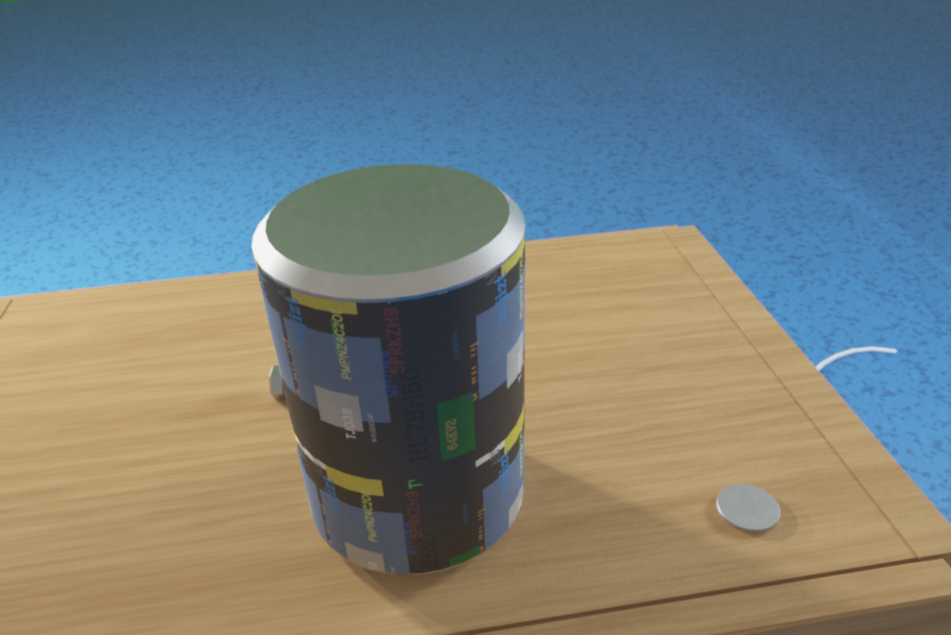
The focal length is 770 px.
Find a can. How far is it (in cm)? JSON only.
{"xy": [402, 359], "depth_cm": 19.1}
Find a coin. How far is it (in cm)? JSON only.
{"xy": [748, 508], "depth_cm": 25.8}
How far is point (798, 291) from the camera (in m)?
0.861
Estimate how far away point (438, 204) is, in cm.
21.2
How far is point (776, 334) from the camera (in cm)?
34.1
